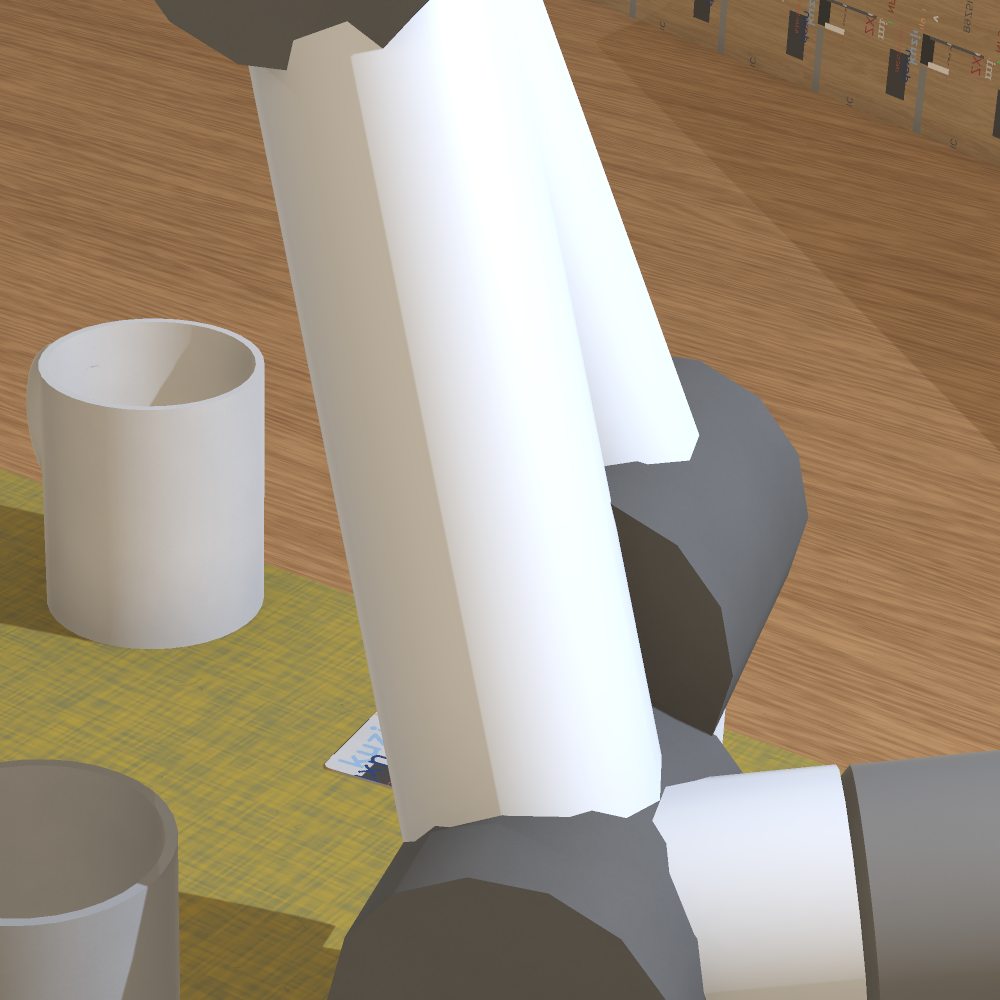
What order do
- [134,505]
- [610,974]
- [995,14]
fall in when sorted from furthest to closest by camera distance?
[995,14], [134,505], [610,974]

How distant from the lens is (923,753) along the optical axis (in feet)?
7.873

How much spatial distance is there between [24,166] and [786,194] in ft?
3.144

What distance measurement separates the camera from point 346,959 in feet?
2.114

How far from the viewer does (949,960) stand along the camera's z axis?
0.644 m

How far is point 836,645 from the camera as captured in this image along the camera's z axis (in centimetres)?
256.0

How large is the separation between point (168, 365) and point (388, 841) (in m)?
0.224

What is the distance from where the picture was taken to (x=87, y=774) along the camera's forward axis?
0.731 metres

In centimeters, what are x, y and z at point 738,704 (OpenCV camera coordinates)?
(20.6, 17.7, 246.0)

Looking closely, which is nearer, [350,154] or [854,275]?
[350,154]

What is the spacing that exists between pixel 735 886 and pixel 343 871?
26.0 centimetres

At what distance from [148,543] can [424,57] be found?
37.2 centimetres

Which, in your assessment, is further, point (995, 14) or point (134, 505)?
point (995, 14)

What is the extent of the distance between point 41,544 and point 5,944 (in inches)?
16.20

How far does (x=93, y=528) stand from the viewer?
0.985 meters

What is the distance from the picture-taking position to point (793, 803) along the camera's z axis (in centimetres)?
65.7

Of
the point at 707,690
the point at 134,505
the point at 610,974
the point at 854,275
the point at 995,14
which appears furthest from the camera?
the point at 995,14

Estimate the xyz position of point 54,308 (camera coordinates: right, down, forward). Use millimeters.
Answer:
(-497, -213, 3174)

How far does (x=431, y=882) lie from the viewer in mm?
630

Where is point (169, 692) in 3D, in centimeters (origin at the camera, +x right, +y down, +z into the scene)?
(-11.3, 6.6, 97.6)

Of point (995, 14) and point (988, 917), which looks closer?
point (988, 917)

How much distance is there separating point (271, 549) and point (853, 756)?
613 mm

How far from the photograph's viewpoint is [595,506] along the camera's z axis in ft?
2.172
